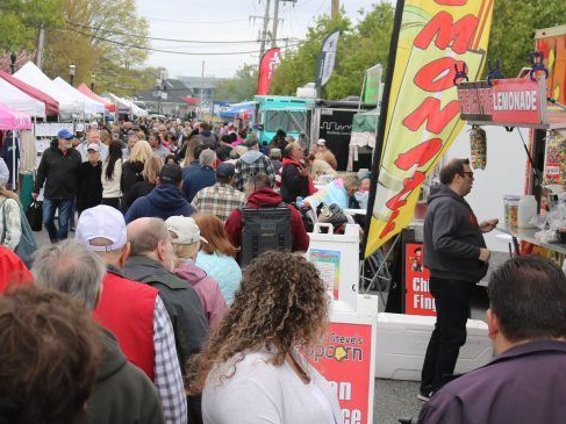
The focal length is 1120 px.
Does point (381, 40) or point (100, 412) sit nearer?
point (100, 412)

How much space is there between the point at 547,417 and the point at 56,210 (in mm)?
14845

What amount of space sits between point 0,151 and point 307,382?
63.5 ft

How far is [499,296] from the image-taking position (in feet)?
10.7

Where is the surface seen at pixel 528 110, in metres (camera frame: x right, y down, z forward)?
(2.01, -0.83, 9.44)

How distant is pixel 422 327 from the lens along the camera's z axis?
10440 millimetres

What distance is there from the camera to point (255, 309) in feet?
12.5

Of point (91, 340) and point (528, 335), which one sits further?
point (528, 335)

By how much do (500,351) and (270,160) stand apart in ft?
55.9

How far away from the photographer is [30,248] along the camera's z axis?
9.10 metres

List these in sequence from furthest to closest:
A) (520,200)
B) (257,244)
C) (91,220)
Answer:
(520,200) → (257,244) → (91,220)

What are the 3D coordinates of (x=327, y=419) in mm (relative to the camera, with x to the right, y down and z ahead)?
(146, 693, 3722)

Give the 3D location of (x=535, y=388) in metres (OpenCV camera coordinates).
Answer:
(0.67, 0.48, 3.05)

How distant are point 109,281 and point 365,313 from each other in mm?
3265

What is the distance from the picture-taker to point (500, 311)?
3236mm

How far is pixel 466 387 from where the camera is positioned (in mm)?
3112

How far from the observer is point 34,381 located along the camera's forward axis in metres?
2.27

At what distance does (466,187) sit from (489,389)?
20.4ft

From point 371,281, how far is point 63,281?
9.62 meters

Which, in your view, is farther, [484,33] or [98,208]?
[484,33]

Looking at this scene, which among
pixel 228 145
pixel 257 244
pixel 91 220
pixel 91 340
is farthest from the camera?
pixel 228 145

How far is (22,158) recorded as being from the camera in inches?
882

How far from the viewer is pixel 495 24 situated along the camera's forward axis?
40.8m
